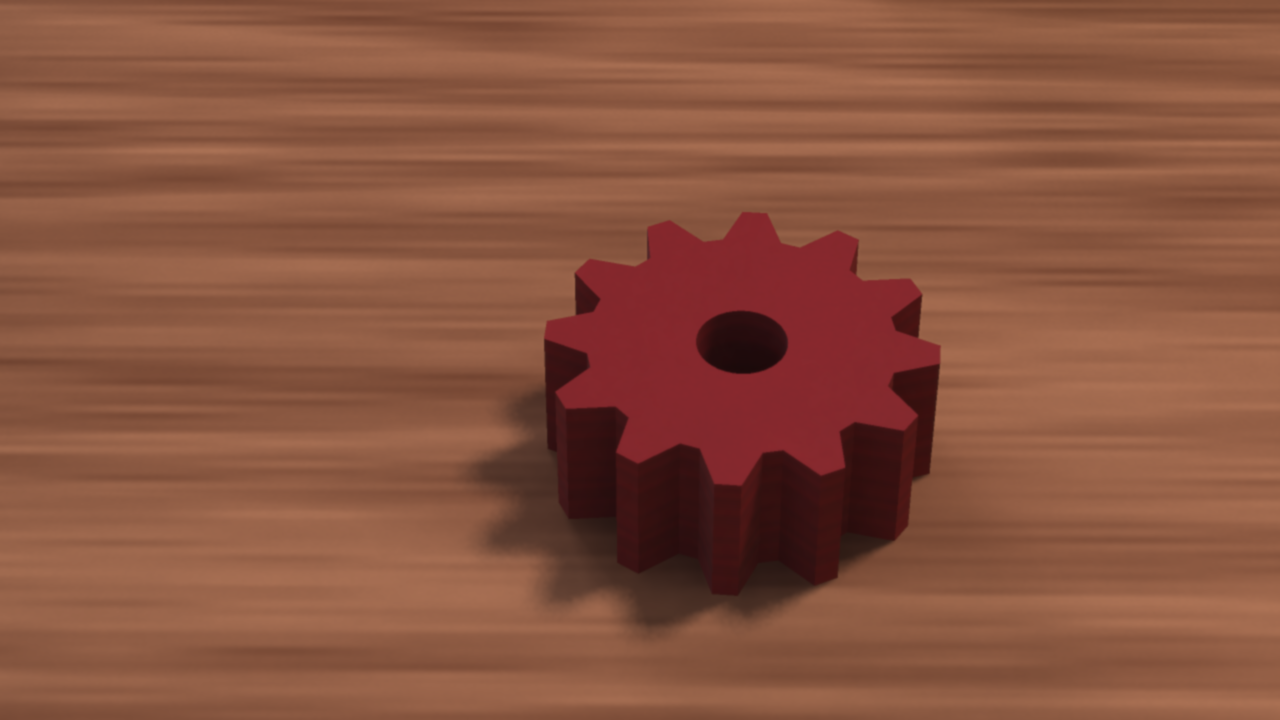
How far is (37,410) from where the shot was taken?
42.7cm

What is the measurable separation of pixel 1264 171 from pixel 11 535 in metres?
0.201

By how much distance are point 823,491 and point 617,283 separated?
46 mm

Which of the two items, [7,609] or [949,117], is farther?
[949,117]

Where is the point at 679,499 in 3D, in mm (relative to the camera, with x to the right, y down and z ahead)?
(5, 19, 399)

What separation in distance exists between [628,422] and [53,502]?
8.4 cm

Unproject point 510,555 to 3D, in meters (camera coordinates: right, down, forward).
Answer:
(-0.018, 0.027, 0.406)

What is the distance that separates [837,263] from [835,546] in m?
0.043

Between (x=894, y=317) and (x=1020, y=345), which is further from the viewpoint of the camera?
(x=1020, y=345)

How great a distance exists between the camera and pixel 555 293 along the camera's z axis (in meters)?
0.445

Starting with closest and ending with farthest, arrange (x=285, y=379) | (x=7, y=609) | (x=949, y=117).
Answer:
1. (x=7, y=609)
2. (x=285, y=379)
3. (x=949, y=117)

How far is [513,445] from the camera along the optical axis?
1.383 feet

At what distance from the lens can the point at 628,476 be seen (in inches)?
15.43

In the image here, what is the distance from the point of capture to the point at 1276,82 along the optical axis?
18.94 inches

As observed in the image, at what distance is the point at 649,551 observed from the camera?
402 mm

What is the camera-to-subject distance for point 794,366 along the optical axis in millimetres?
402

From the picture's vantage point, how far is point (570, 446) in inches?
15.80

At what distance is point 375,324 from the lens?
17.32 inches

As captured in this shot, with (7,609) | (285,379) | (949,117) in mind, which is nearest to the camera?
(7,609)

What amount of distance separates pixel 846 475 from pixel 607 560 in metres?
0.035

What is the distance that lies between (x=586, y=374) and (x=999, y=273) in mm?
79

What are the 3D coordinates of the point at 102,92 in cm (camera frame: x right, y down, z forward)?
(-8.7, -4.3, 48.0)

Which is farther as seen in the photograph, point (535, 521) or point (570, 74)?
point (570, 74)
